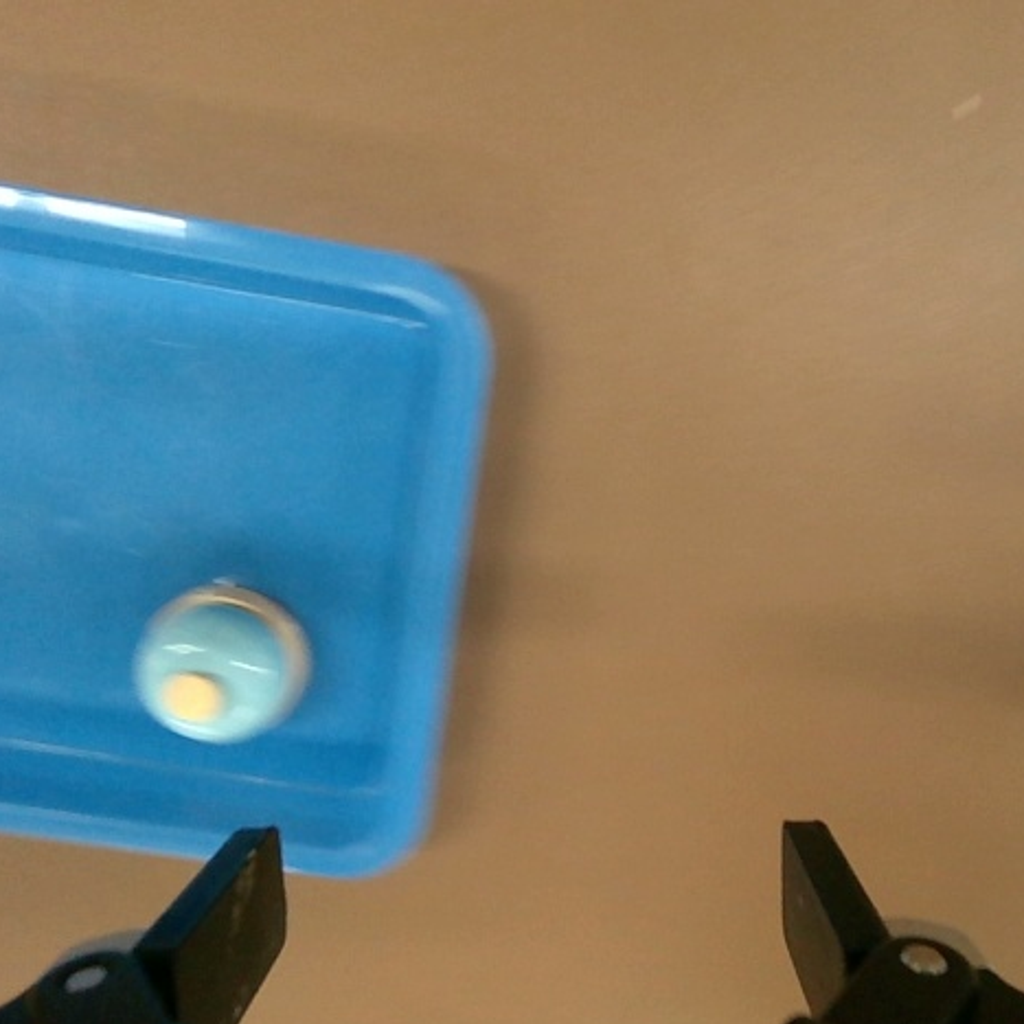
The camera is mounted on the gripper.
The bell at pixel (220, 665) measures seven centimetres across.
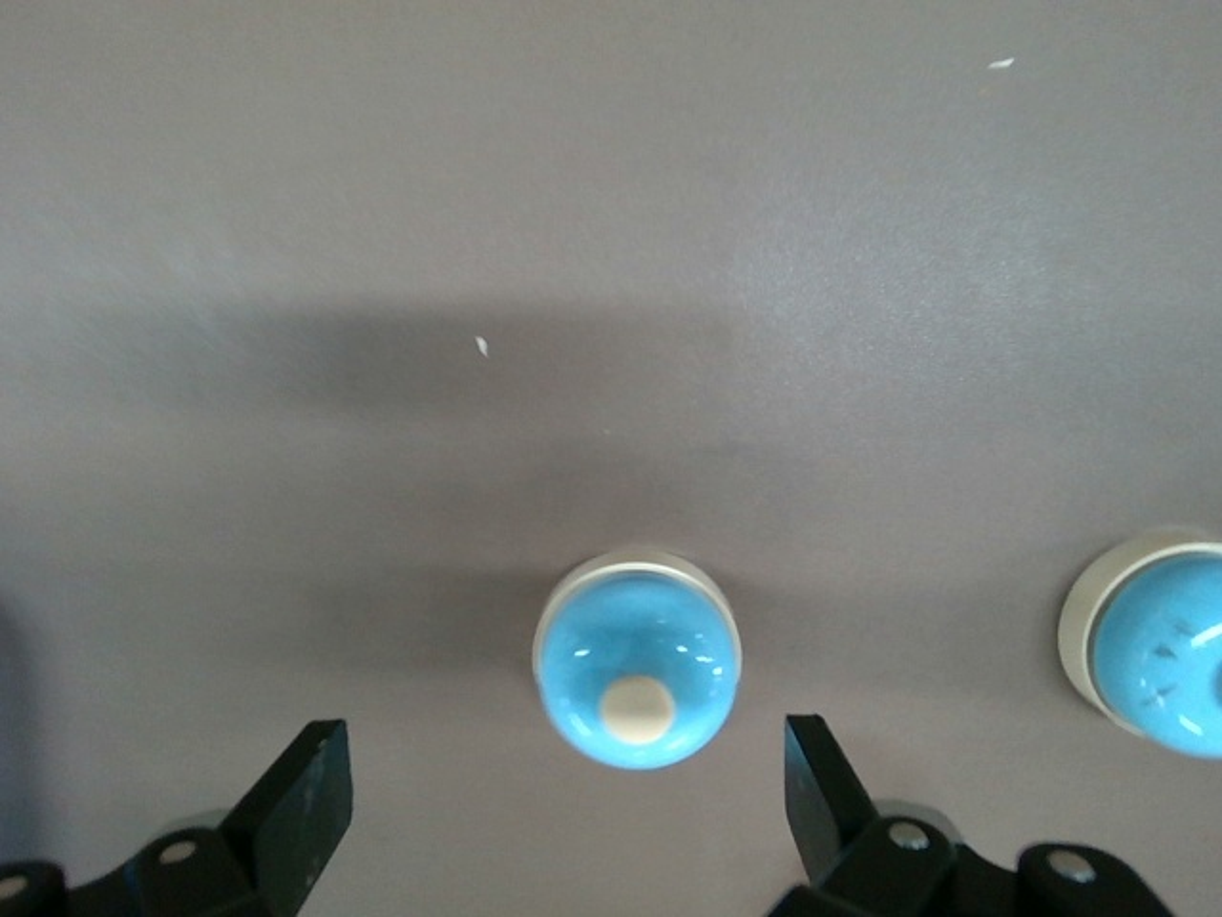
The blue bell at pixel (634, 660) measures six centimetres across.
